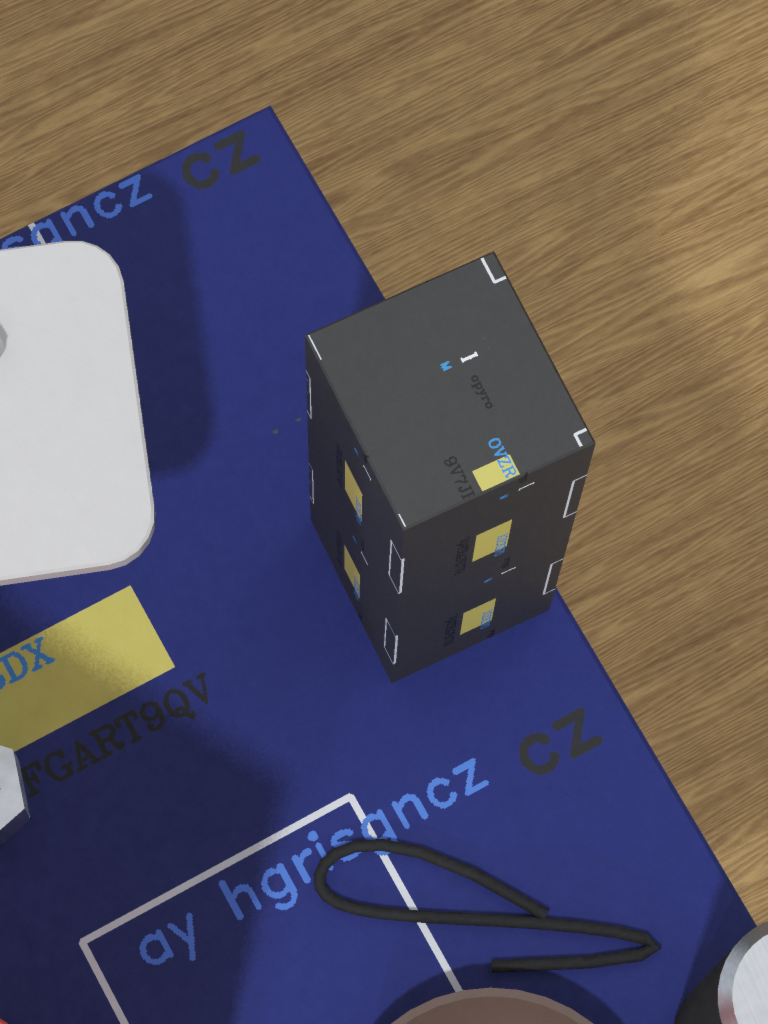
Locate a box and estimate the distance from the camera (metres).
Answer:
(442, 464), 0.849 metres

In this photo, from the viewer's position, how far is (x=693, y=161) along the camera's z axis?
2119 mm

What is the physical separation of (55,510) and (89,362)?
2.07 inches

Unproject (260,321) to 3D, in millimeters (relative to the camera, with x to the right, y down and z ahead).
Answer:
(-48, -74, 1073)

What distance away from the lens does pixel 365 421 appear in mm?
853

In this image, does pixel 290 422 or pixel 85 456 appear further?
pixel 290 422

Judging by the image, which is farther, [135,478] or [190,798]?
[190,798]

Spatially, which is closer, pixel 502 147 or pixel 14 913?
pixel 14 913

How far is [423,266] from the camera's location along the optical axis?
209.0 cm

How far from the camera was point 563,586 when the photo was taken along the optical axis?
2.02m

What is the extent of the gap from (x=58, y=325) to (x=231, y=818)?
0.20 metres

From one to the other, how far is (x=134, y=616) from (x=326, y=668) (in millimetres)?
75

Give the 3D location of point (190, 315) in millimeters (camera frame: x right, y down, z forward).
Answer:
(-75, -76, 1073)

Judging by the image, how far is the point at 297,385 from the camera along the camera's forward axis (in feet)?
3.50

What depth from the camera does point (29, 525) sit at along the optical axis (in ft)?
2.98

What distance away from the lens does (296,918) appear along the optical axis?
1.00 m

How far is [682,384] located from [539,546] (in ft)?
3.75

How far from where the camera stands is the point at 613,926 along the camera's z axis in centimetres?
100.2
